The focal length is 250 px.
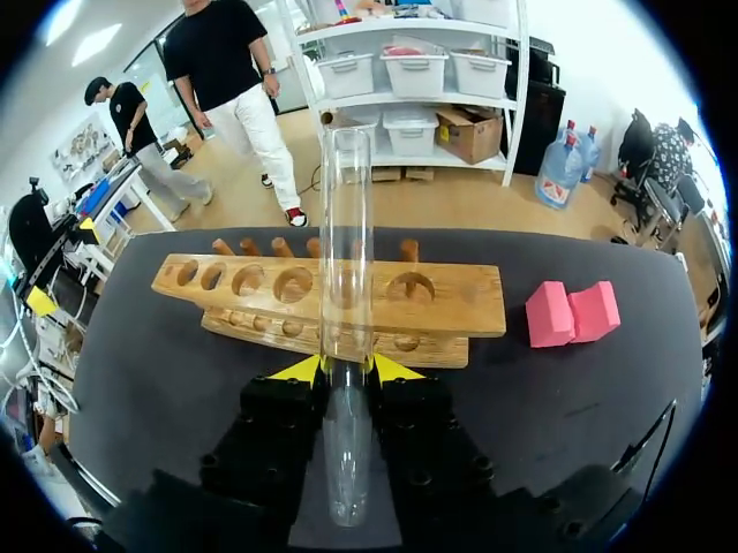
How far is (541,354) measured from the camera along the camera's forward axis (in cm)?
14.7

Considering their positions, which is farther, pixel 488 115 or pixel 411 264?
pixel 488 115

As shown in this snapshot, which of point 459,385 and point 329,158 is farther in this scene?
point 459,385

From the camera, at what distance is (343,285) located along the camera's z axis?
0.337ft

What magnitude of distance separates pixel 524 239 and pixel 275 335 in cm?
25.7

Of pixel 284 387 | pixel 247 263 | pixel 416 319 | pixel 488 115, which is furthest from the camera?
pixel 488 115

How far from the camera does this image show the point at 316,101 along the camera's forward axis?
3.527 ft

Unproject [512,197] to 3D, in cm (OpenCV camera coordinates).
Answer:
(96.8, -44.0, 122.7)

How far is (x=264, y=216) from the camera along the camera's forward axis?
5.055 ft

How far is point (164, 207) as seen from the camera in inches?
80.55

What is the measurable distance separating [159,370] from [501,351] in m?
0.34

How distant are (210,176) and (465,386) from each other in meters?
2.79

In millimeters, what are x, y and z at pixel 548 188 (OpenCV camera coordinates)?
(1170, -490, 1071)

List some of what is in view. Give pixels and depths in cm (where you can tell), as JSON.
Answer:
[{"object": "wooden rack", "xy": [438, 307], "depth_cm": 10.2}, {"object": "pink block", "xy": [571, 311]}, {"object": "clear glass test tube", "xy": [347, 232]}]

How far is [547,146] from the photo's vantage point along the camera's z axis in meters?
1.07

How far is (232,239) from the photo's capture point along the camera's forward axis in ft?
0.92

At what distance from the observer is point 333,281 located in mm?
104

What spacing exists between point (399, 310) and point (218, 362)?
0.611ft
